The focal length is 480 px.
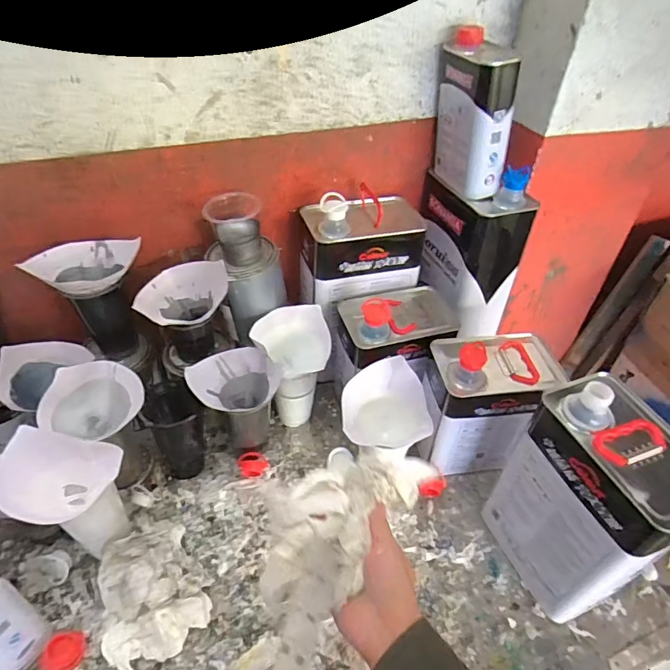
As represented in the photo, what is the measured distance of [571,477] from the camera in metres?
0.505

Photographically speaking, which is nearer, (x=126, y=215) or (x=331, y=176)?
(x=126, y=215)

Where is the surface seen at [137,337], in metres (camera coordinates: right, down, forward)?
(-0.296, 0.003, 0.722)

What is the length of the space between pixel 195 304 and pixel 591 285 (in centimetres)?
73.9

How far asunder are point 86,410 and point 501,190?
65.3 centimetres

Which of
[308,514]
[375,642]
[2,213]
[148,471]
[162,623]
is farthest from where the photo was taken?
[148,471]

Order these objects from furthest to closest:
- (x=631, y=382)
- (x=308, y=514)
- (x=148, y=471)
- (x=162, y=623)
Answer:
(x=631, y=382)
(x=148, y=471)
(x=162, y=623)
(x=308, y=514)

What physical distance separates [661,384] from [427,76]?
2.270ft

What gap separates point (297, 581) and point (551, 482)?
304 millimetres

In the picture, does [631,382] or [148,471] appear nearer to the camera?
[148,471]

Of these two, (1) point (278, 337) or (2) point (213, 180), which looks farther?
(1) point (278, 337)

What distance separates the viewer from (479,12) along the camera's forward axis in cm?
64.8

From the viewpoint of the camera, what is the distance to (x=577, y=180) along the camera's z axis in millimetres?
748

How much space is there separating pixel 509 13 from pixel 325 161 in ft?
1.042

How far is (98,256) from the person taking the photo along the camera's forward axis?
0.654 m

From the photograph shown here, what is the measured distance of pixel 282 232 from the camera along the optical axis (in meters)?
0.749

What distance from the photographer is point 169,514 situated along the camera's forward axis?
66.9 centimetres

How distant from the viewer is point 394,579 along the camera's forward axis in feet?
1.321

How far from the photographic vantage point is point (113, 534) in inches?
23.44

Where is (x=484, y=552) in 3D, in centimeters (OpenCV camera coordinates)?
(20.3, 29.6, 65.5)

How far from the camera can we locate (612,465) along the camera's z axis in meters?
0.468

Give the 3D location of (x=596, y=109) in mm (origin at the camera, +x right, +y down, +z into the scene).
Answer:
(360, -311, 664)

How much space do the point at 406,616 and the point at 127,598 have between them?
35.1cm
